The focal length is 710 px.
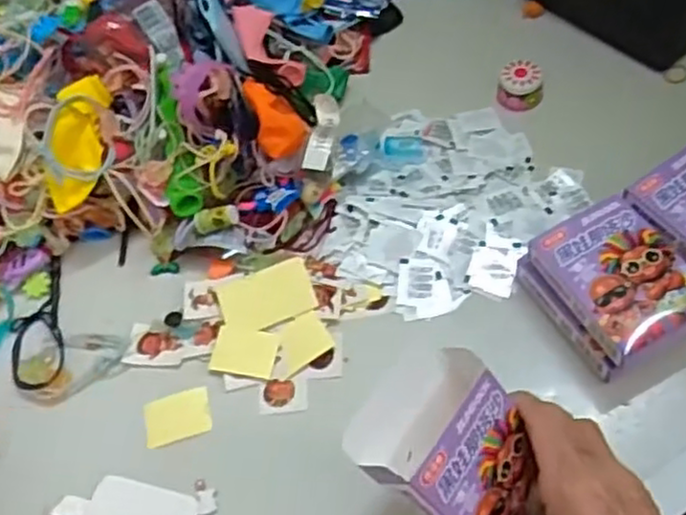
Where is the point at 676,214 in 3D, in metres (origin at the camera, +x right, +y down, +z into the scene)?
(0.201, -0.026, 0.417)

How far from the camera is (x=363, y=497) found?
1.325ft

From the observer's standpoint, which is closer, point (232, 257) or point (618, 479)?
point (618, 479)

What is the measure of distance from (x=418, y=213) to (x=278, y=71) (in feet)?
0.49

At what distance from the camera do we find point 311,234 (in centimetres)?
49.4

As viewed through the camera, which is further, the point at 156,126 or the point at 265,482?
the point at 156,126

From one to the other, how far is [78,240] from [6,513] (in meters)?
0.19

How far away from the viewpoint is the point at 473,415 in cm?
33.2

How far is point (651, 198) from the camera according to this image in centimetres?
42.8

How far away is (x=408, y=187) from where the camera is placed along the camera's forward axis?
499mm

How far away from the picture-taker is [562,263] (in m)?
0.41

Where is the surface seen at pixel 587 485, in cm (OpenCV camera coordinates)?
(10.9, 10.1, 31.0)

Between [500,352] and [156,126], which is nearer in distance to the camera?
[500,352]

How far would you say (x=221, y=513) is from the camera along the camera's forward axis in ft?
1.36

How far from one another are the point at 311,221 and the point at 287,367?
105mm

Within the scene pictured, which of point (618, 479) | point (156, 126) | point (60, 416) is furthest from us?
point (156, 126)

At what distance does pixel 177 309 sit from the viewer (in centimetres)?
48.7

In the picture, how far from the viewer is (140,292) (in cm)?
50.1

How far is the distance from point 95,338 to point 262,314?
0.12 metres

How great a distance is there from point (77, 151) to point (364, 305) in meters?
0.22

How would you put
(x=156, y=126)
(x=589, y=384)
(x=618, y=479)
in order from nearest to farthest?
(x=618, y=479), (x=589, y=384), (x=156, y=126)

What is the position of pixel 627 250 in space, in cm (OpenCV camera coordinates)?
(16.6, -0.4, 40.7)

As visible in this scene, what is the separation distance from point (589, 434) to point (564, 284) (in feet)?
0.31
